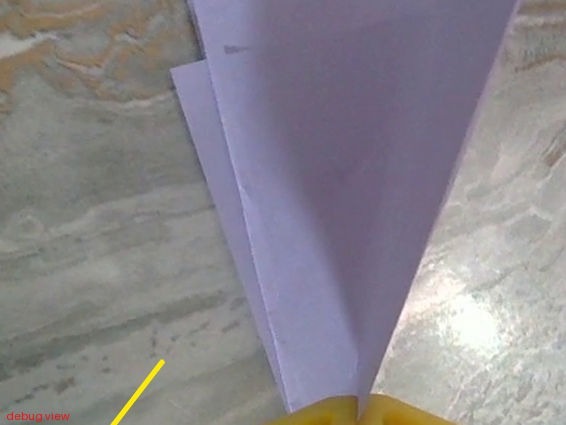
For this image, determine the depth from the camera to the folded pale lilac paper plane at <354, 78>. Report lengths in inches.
4.4 in
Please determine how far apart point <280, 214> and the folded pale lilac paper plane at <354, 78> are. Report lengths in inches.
1.2 in
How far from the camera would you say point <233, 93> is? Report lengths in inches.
4.1 in
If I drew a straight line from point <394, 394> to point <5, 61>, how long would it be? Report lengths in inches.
3.6 in
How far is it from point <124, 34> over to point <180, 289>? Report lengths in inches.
1.7 in
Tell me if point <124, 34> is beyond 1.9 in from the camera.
Yes
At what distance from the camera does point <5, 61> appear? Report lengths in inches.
3.6 in
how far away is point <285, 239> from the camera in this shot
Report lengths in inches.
4.3 in
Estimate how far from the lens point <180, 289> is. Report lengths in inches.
4.0 in
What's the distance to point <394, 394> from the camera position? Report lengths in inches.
4.6 in
